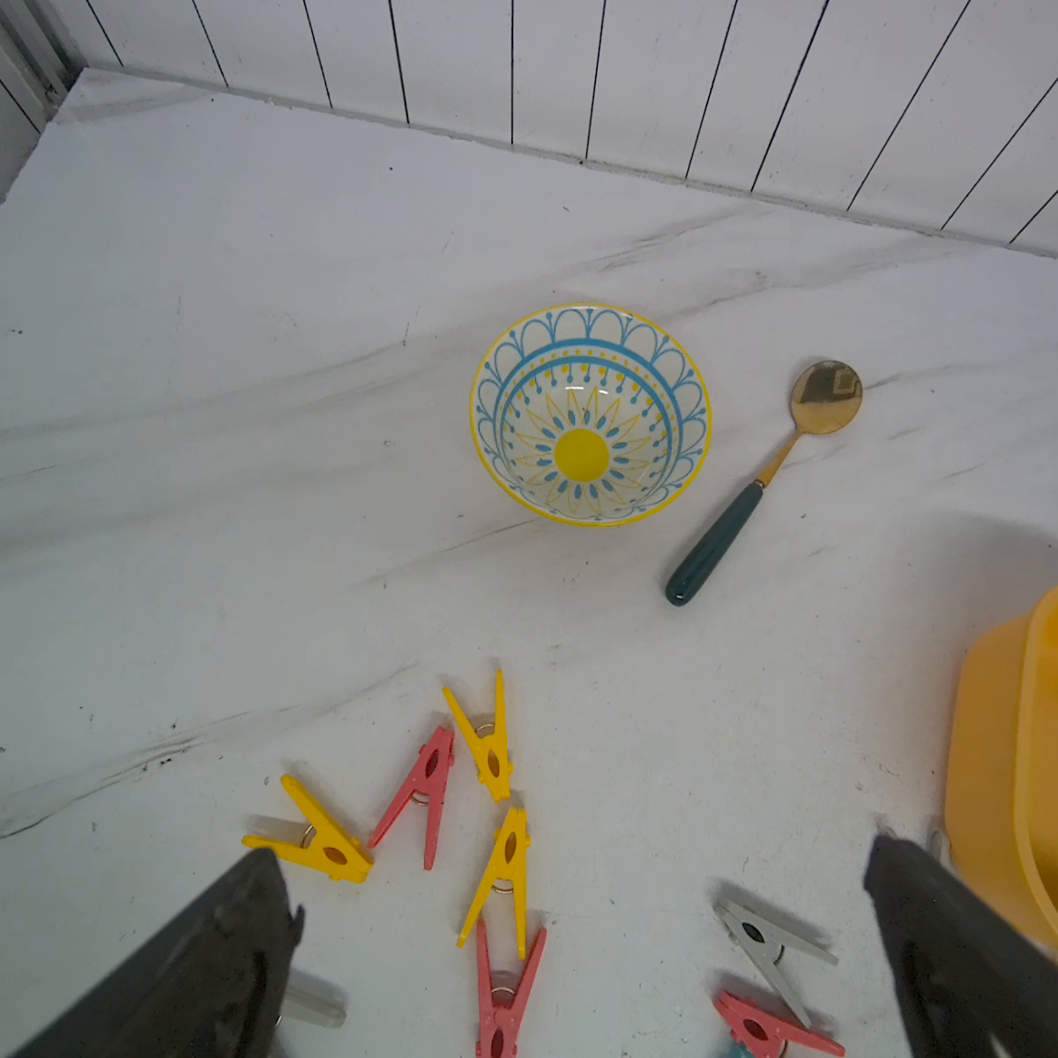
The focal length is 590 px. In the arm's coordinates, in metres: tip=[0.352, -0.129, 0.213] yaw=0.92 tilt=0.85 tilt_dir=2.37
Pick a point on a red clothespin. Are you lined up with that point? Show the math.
Red clothespin: at (427, 780)
Going straight down, the gripper lands at: (502, 808)
Offset right in the picture: about -0.035 m
Offset up in the picture: about 0.011 m
Picture right, in the arm's axes = (cos(yaw), sin(yaw)) = (cos(0.92), sin(0.92)) = (0.606, 0.796)
Picture up, in the arm's axes = (-sin(yaw), cos(yaw)) = (-0.796, 0.606)
Move = offset right * picture right + offset up * picture up = -0.035 * (0.606, 0.796) + 0.011 * (-0.796, 0.606) = (-0.030, -0.021) m
New position = tip + move = (0.352, -0.129) + (-0.030, -0.021) = (0.322, -0.150) m
Length of the move = sqrt((-0.030)^2 + (-0.021)^2) = 0.037 m
Lined up (within 0.02 m)? 0.037 >= 0.02, so no
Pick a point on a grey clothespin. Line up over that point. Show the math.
Grey clothespin: at (762, 938)
Going straight down, the gripper lands at: (502, 808)
Offset right in the picture: about 0.117 m
Offset up in the picture: about -0.052 m
Picture right, in the arm's axes = (cos(yaw), sin(yaw)) = (cos(0.92), sin(0.92)) = (0.606, 0.796)
Picture up, in the arm's axes = (-sin(yaw), cos(yaw)) = (-0.796, 0.606)
Move = offset right * picture right + offset up * picture up = 0.117 * (0.606, 0.796) + (-0.052) * (-0.796, 0.606) = (0.112, 0.062) m
New position = tip + move = (0.352, -0.129) + (0.112, 0.062) = (0.464, -0.067) m
Length of the move = sqrt(0.112^2 + 0.062^2) = 0.128 m
Lined up before the move (within 0.02 m)? 0.128 >= 0.02, so no
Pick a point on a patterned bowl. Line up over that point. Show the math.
Patterned bowl: at (592, 413)
Going straight down, the gripper lands at: (502, 808)
Offset right in the picture: about 0.046 m
Offset up in the picture: about 0.195 m
Picture right, in the arm's axes = (cos(yaw), sin(yaw)) = (cos(0.92), sin(0.92)) = (0.606, 0.796)
Picture up, in the arm's axes = (-sin(yaw), cos(yaw)) = (-0.796, 0.606)
Move = offset right * picture right + offset up * picture up = 0.046 * (0.606, 0.796) + 0.195 * (-0.796, 0.606) = (-0.127, 0.155) m
New position = tip + move = (0.352, -0.129) + (-0.127, 0.155) = (0.225, 0.026) m
Length of the move = sqrt((-0.127)^2 + 0.155^2) = 0.200 m
Lined up before the move (within 0.02 m)? 0.200 >= 0.02, so no
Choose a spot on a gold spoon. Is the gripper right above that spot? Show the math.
Gold spoon: at (827, 394)
Going straight down, the gripper lands at: (502, 808)
Offset right in the picture: about 0.188 m
Offset up in the picture: about 0.212 m
Picture right, in the arm's axes = (cos(yaw), sin(yaw)) = (cos(0.92), sin(0.92)) = (0.606, 0.796)
Picture up, in the arm's axes = (-sin(yaw), cos(yaw)) = (-0.796, 0.606)
Move = offset right * picture right + offset up * picture up = 0.188 * (0.606, 0.796) + 0.212 * (-0.796, 0.606) = (-0.055, 0.278) m
New position = tip + move = (0.352, -0.129) + (-0.055, 0.278) = (0.297, 0.149) m
Length of the move = sqrt((-0.055)^2 + 0.278^2) = 0.283 m
Lined up (within 0.02 m)? 0.283 >= 0.02, so no
